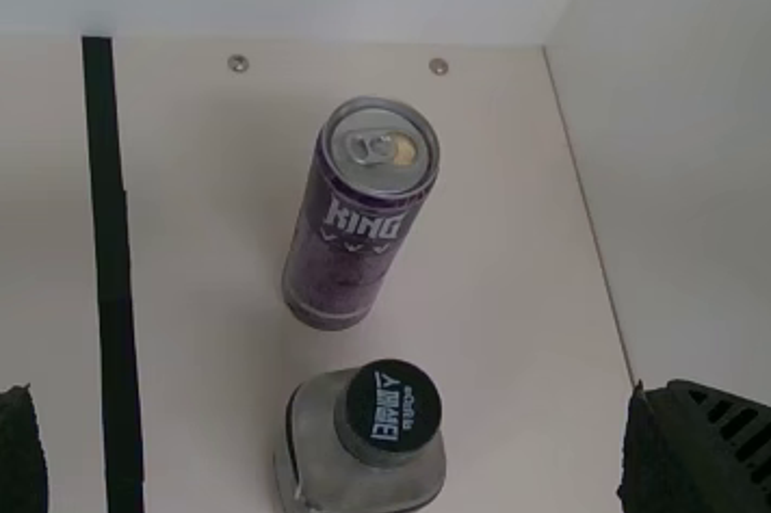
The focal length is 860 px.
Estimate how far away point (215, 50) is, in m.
0.562
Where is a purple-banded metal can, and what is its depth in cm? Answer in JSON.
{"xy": [373, 176], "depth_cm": 37.7}
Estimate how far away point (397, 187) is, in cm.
37.8
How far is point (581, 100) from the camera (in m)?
0.585
